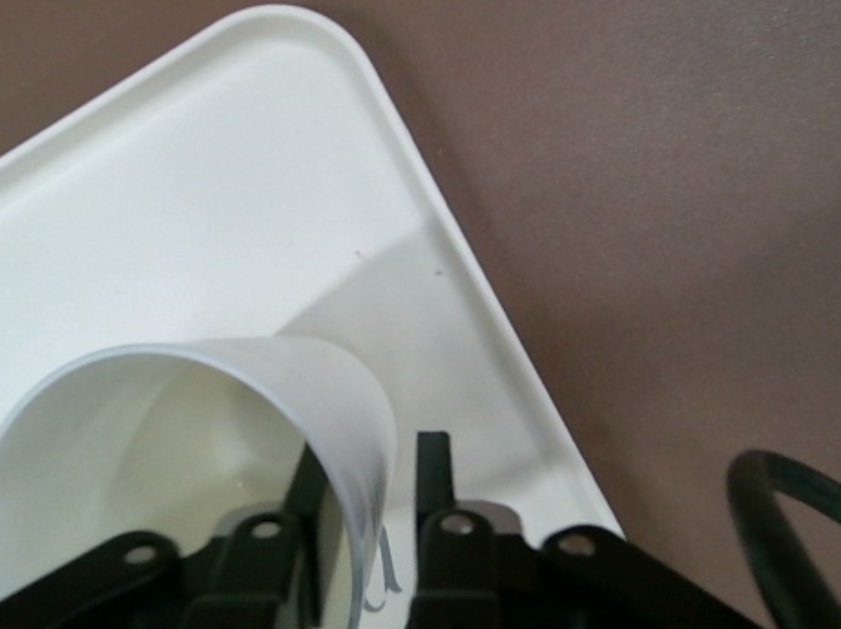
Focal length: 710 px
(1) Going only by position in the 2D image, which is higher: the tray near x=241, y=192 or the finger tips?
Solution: the tray near x=241, y=192
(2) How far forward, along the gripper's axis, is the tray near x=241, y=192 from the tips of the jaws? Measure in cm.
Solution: 5.6 centimeters
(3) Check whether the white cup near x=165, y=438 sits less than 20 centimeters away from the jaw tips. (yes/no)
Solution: yes
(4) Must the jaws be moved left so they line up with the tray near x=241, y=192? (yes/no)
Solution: yes
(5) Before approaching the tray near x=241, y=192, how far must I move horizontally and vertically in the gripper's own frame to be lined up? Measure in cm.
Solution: 4.3 centimeters left, then 6.0 centimeters up
